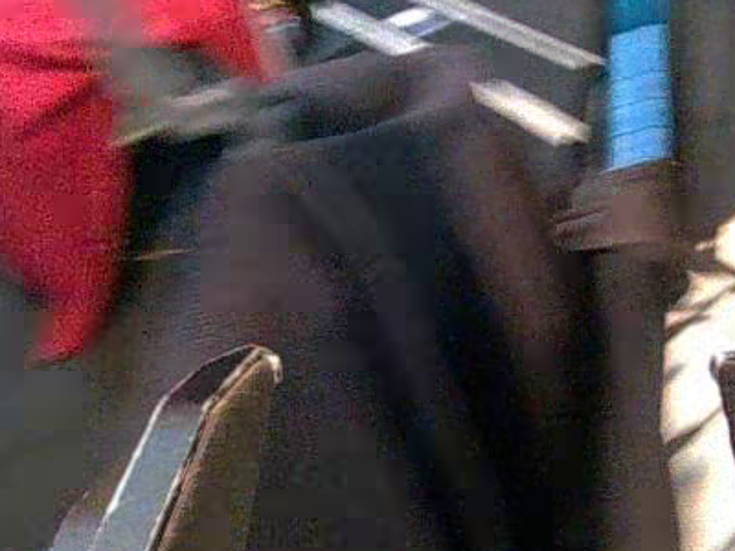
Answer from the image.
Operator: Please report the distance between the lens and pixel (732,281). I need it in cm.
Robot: 92.0cm.
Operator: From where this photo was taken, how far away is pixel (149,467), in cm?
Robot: 7.9cm.
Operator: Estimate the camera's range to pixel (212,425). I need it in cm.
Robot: 8.6cm.
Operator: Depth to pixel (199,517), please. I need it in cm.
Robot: 7.9cm.
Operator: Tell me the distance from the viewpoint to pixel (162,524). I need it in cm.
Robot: 7.3cm.
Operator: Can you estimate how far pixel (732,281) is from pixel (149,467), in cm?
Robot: 97.6cm.
